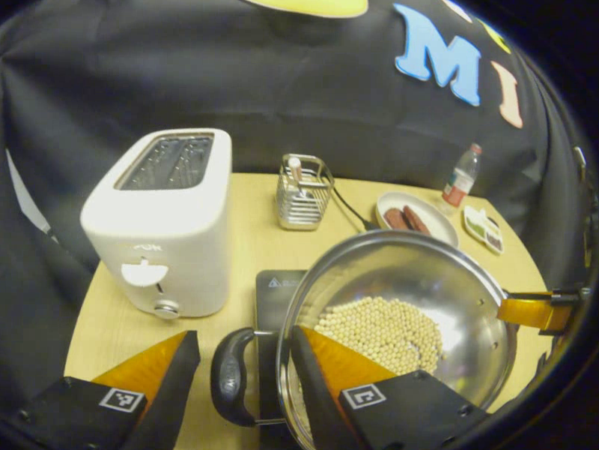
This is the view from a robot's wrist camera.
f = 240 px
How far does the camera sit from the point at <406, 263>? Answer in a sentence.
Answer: The distance between the lens and the point at <406, 263> is 0.272 m.
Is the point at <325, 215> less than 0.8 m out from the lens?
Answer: Yes
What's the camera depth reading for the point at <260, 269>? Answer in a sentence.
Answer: Measured from the camera, the point at <260, 269> is 0.332 m away.
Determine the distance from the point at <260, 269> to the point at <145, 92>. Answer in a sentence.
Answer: The point at <260, 269> and the point at <145, 92> sit about 0.426 m from each other.
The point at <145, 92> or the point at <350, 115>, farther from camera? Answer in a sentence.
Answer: Comparing the point at <145, 92> with the point at <350, 115>, the object at greater depth is the point at <350, 115>.
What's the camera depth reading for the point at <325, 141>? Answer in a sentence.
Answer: Relative to the camera, the point at <325, 141> sits at a depth of 0.524 m.
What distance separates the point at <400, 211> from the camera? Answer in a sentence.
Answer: The point at <400, 211> sits 0.512 m from the camera.
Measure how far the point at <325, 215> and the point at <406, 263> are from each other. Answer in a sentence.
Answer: In the real scene, the point at <325, 215> and the point at <406, 263> are separated by 0.228 m, point to point.
